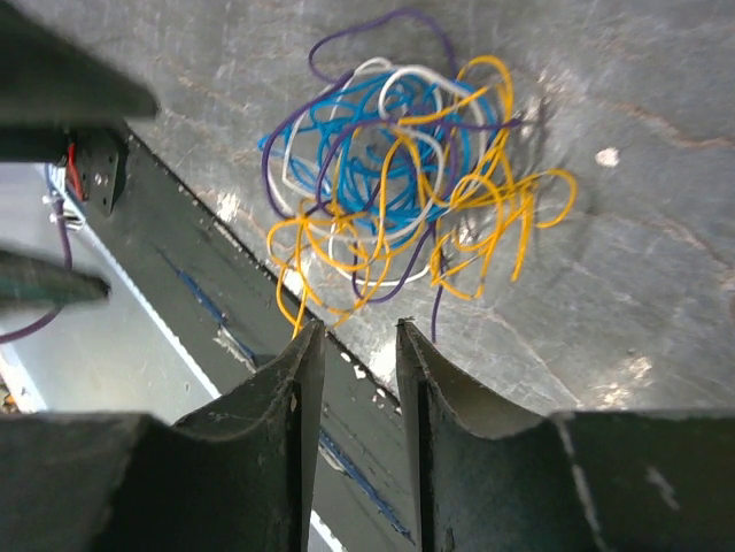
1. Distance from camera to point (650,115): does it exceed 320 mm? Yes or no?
no
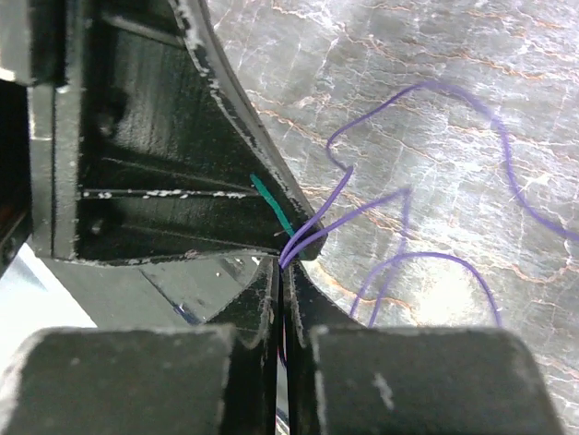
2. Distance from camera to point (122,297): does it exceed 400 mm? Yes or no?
no
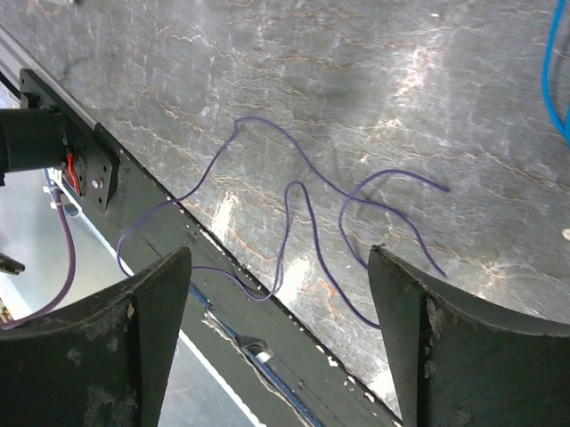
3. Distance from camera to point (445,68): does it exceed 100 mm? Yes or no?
yes
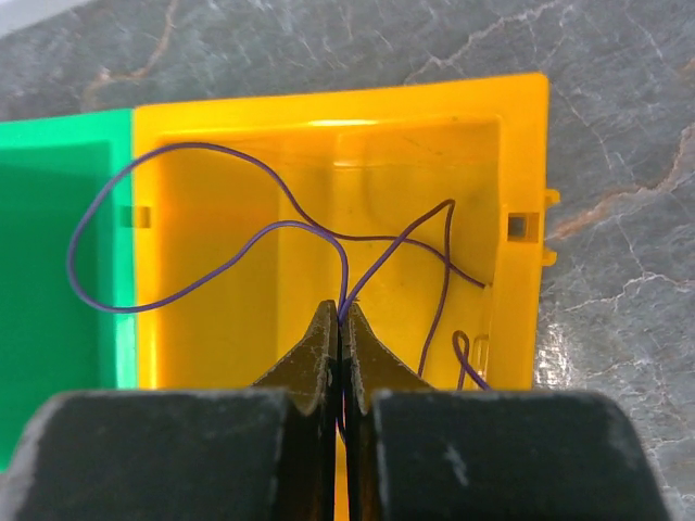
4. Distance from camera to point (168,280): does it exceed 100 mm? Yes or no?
yes
